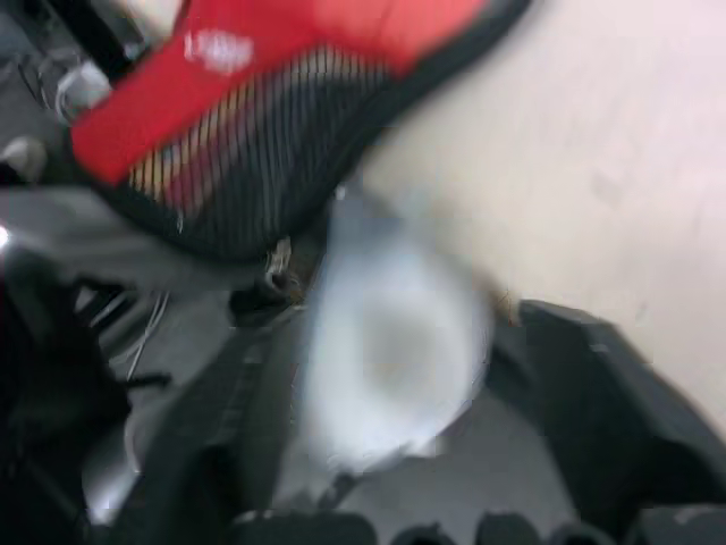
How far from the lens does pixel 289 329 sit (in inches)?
3.52

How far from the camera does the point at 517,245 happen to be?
16.9cm

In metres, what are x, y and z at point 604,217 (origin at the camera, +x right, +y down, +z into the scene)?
(0.091, -0.020, 0.163)

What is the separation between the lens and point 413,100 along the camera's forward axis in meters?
0.194

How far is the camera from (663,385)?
2.67 inches

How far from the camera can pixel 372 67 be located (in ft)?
0.637

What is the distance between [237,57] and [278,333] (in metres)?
0.168

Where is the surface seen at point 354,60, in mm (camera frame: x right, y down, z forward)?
(-1, -93, 196)

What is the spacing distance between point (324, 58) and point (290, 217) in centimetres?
7.7

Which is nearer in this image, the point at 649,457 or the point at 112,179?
the point at 649,457

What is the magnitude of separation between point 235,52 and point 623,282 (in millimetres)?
188

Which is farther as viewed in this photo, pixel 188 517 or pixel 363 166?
pixel 363 166

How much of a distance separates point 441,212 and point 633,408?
0.123m

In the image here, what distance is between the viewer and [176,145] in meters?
0.194

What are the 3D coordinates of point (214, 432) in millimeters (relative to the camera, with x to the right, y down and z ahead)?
(-20, 23, 63)

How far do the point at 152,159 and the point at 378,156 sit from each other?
3.86 inches

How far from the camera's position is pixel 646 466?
6.4 cm

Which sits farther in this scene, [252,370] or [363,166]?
[363,166]

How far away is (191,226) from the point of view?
0.596 ft

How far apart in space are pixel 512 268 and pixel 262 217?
99 millimetres

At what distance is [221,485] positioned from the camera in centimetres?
6.4
